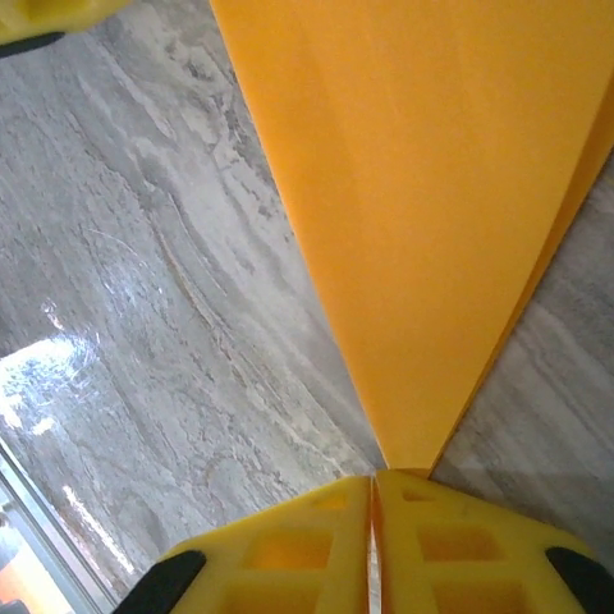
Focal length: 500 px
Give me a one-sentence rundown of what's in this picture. Yellow gripper fingers are at the narrow end of a flat orange piece that looks like folded paper, over a grey stone-patterned surface.
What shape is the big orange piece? It's a long wedge that tapers to a narrow, blunt end near the bottom.
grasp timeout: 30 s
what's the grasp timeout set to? 30 s
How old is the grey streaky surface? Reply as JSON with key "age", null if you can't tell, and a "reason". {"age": null, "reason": "can't tell age from a photo"}
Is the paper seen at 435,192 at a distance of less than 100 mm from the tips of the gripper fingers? yes
